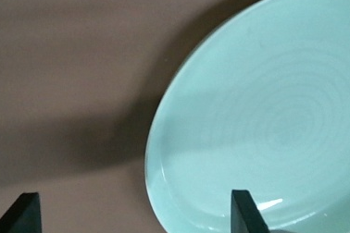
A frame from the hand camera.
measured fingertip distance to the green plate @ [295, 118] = 11.1 centimeters.
